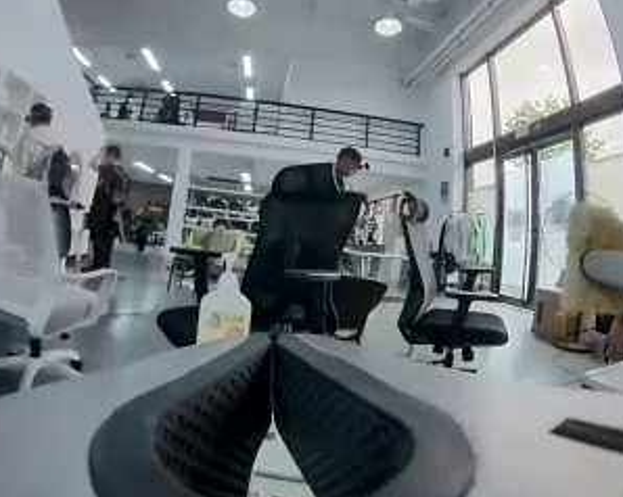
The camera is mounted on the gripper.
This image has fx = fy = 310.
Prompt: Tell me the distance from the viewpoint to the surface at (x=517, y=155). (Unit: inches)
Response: ~171.0in

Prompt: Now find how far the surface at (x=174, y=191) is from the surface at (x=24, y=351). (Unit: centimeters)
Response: ~464.0cm

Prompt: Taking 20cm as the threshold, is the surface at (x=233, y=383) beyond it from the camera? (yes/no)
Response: No

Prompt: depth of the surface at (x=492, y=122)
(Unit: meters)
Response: ~4.788m

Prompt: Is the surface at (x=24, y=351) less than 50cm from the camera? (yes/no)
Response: No

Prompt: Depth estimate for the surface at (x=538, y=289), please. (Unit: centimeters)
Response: ~309.6cm

